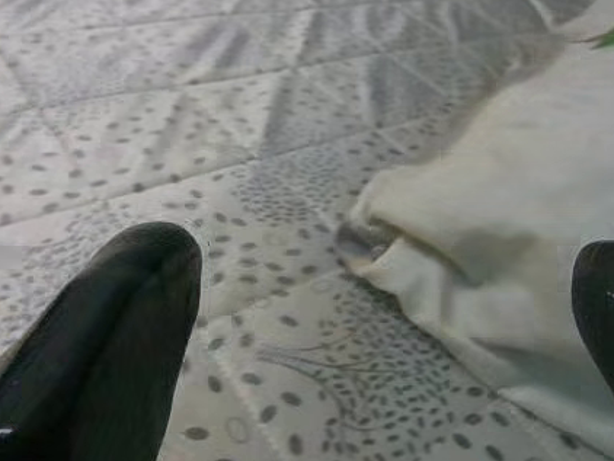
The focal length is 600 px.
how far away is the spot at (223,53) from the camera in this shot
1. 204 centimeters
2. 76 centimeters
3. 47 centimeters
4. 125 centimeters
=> 3
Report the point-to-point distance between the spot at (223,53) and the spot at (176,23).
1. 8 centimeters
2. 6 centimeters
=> 2
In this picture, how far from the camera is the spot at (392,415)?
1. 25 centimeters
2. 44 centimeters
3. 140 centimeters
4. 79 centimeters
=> 1
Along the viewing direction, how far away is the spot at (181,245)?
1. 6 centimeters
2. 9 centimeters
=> 2
